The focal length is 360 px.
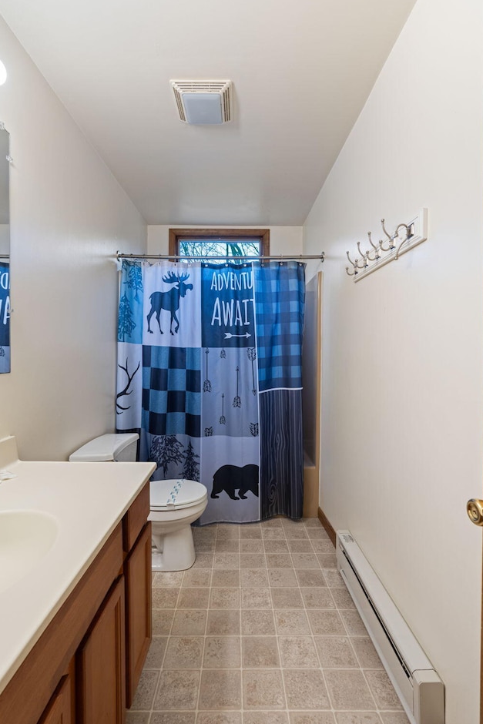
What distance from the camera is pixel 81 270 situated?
6.08ft

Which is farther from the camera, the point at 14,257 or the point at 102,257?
the point at 102,257

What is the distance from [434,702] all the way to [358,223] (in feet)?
6.04

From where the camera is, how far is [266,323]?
2476 mm

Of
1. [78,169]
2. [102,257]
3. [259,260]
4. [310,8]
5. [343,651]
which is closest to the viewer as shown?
[310,8]

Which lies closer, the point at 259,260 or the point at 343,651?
the point at 343,651

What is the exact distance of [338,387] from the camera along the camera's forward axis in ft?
7.01

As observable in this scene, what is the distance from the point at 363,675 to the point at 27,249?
2063mm

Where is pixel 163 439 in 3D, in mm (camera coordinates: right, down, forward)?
(-536, 534, 2463)

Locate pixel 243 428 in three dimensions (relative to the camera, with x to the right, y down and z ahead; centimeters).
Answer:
(1, 46, 249)

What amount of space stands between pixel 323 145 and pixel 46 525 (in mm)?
2199

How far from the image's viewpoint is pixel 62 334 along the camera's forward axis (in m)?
1.67

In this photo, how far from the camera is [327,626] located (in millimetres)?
1581

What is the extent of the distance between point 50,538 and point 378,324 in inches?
54.4

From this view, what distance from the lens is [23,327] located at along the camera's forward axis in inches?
54.1

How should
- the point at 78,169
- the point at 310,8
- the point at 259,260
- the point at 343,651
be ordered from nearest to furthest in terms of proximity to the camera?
1. the point at 310,8
2. the point at 343,651
3. the point at 78,169
4. the point at 259,260

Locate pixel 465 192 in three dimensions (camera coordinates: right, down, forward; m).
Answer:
(0.59, -0.45, 0.94)

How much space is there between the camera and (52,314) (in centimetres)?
158

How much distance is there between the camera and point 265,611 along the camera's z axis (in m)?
1.67

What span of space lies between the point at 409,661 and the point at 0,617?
47.1 inches

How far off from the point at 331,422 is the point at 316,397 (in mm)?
336

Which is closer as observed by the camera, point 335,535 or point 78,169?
point 78,169

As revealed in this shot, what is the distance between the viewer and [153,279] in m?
2.46
